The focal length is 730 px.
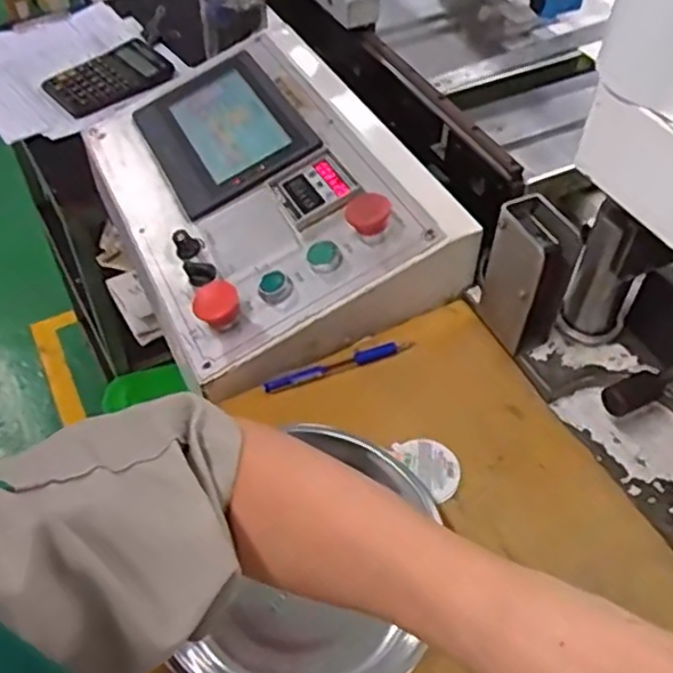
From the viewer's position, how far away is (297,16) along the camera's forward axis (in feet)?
3.406

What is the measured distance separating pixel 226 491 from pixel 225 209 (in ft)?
1.378

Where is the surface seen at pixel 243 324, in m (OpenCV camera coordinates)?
(-0.080, -0.010, 0.620)

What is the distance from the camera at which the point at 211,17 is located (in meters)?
1.003

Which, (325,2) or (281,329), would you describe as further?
(325,2)

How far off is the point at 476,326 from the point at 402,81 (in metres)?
0.315

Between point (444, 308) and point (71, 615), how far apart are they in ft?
1.545

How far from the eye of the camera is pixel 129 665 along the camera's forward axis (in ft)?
0.941

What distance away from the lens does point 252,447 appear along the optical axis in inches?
13.96

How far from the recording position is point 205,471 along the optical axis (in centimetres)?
34.4

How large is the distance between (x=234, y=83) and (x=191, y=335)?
0.340 m

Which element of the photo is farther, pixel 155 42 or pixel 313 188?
pixel 155 42

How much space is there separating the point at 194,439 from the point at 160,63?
96.6 cm

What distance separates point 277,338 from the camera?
0.609 metres

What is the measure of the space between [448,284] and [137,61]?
0.758 m

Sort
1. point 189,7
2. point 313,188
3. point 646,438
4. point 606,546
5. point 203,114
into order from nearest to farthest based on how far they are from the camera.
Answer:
point 606,546
point 646,438
point 313,188
point 203,114
point 189,7

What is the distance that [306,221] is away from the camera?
66.5 centimetres

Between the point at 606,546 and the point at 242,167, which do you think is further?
the point at 242,167

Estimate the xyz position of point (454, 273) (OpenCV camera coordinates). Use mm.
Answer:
(105, -56, 649)

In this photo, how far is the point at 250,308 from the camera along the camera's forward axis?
2.067ft

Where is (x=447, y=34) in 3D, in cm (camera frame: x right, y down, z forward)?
(13.9, -37.8, 91.3)

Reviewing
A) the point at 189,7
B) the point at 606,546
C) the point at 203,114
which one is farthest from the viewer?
the point at 189,7

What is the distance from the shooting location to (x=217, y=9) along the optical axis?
99.7cm
